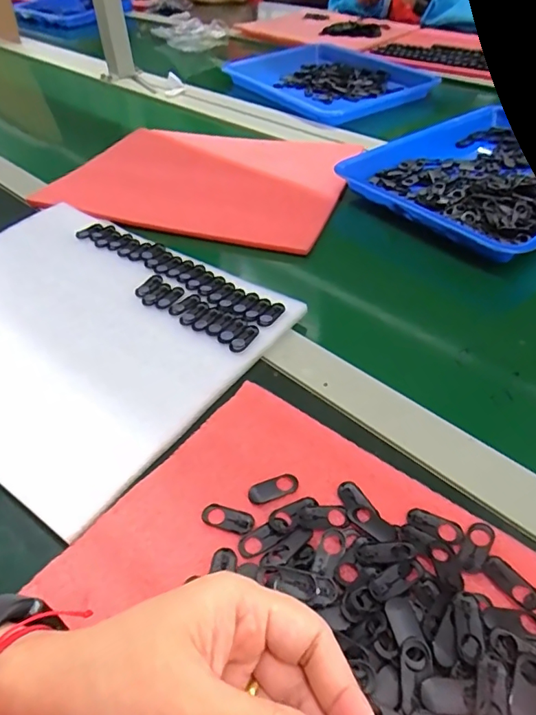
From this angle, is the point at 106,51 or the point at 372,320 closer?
the point at 372,320

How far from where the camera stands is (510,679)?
0.23 meters

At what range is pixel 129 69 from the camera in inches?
39.36

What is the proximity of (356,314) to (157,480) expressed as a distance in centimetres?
58.6

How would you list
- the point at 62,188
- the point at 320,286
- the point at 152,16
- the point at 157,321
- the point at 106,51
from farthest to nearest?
the point at 152,16
the point at 106,51
the point at 320,286
the point at 62,188
the point at 157,321

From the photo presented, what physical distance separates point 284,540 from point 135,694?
0.447ft

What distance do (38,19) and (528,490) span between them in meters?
1.74

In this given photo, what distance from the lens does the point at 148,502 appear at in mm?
315

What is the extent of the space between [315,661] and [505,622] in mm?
112

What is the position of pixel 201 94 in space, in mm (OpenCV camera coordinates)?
(-121, -476, 908)

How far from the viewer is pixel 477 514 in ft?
0.97

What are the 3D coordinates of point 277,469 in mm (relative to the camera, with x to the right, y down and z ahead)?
(6, 72, 321)

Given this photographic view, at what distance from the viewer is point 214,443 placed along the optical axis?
343mm

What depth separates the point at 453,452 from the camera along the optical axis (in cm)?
34.3

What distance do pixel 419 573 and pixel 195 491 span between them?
139mm

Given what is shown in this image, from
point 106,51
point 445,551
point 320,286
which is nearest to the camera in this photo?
point 445,551

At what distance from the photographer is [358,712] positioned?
18.0 cm

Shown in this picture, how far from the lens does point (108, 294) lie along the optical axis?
0.46 metres

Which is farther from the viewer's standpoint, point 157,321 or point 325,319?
point 325,319

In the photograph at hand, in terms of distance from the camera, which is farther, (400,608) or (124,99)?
(124,99)

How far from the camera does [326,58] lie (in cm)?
102.4

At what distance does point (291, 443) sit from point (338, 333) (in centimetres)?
55.7

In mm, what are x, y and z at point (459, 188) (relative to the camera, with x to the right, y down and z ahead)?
(220, -194, 576)
